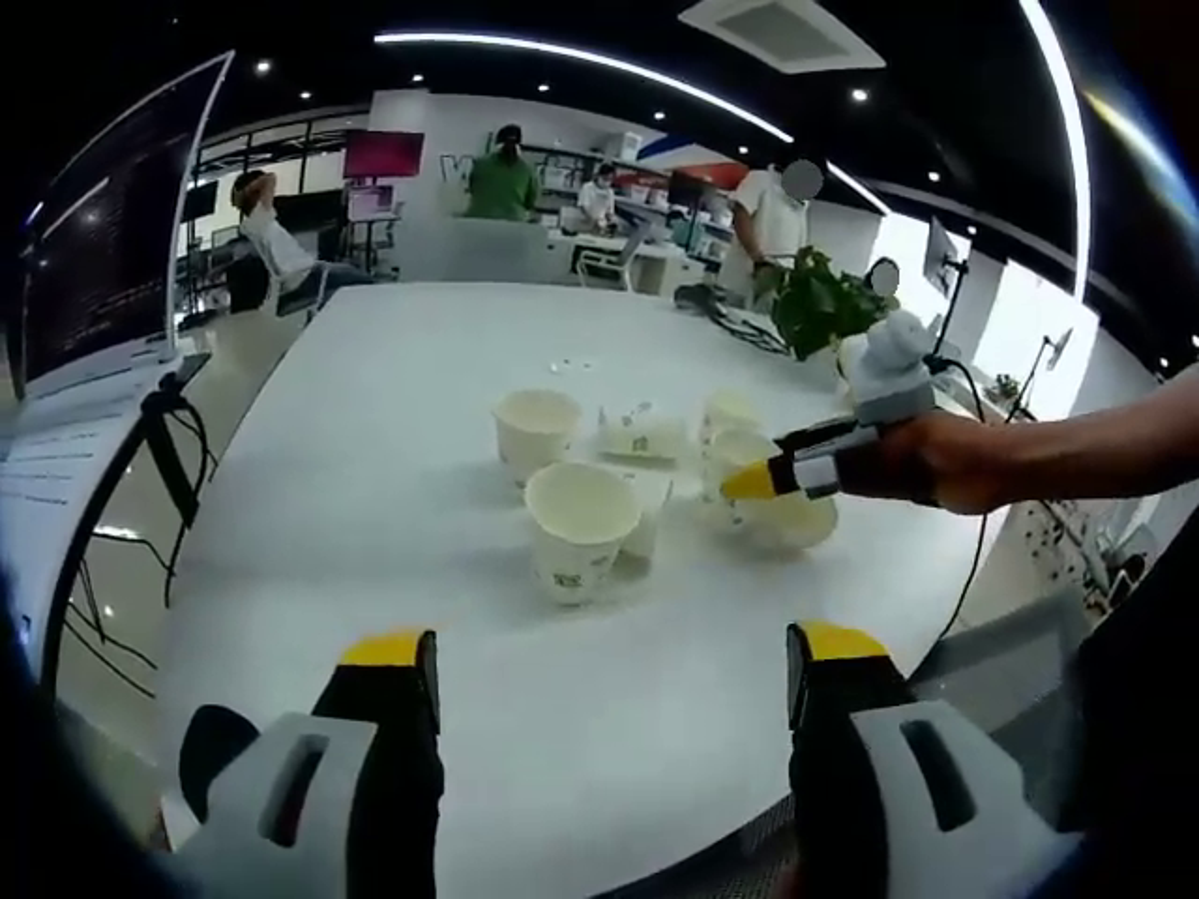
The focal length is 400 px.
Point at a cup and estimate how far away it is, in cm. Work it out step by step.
Position in the image: (585, 506)
Opposite edges: (527, 504), (615, 554)
Size in the image = √((615 - 527)² + (554 - 504)²) = 101 px
Actual size ≈ 6.1 cm
Depth = focal length × actual size / size in the image = 400 × 6.1 / 101 = 24.2 cm
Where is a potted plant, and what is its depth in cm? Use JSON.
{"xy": [821, 308], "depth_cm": 70.0}
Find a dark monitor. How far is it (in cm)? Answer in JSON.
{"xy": [377, 154], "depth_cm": 168.6}
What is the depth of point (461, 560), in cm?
28.1
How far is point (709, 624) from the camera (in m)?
0.278
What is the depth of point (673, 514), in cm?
37.8
